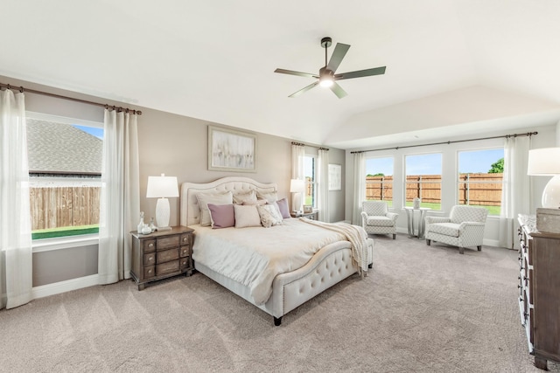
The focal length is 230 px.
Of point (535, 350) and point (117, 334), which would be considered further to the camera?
point (117, 334)

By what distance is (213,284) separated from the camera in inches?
123

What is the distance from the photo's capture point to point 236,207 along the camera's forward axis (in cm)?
373

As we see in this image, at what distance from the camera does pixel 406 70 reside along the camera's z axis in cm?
359

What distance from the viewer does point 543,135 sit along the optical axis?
14.7 feet

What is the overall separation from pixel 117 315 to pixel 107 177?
174 cm

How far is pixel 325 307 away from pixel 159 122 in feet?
11.6

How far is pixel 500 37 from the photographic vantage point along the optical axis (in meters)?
2.44

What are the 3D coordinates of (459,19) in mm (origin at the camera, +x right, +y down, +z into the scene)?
(1907, -1772, 2457)

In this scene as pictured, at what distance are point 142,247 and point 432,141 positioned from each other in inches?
259

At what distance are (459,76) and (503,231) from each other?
138 inches

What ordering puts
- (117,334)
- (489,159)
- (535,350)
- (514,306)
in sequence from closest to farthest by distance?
(535,350) → (117,334) → (514,306) → (489,159)

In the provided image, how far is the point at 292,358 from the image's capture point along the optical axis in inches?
71.2

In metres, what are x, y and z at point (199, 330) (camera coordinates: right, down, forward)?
(-0.74, 1.34, 2.15)

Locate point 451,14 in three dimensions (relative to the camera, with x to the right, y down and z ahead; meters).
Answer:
(1.78, -1.79, 2.40)

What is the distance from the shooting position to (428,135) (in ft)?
17.5

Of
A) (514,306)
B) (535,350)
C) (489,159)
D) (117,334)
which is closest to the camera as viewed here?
(535,350)

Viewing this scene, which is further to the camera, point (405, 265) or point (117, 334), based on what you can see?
point (405, 265)

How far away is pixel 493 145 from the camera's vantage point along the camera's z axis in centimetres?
507

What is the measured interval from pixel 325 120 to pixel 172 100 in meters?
3.39

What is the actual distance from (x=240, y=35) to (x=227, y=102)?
1.44 metres

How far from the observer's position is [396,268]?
3.69 meters

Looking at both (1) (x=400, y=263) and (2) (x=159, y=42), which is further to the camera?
(1) (x=400, y=263)
